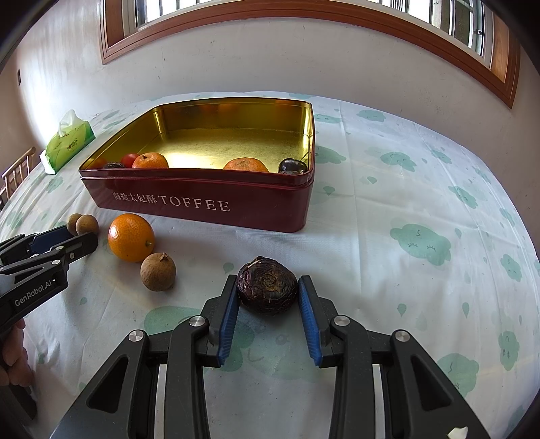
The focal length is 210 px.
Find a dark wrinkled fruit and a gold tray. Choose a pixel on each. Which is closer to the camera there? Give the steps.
Dark wrinkled fruit: at (267, 287), depth ≈ 10.8 cm
Gold tray: at (205, 133), depth ≈ 26.8 cm
Compare the depths: 10.8 < 26.8
Closer: dark wrinkled fruit
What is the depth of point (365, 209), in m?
0.174
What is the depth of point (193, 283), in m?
0.129
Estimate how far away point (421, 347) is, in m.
0.054
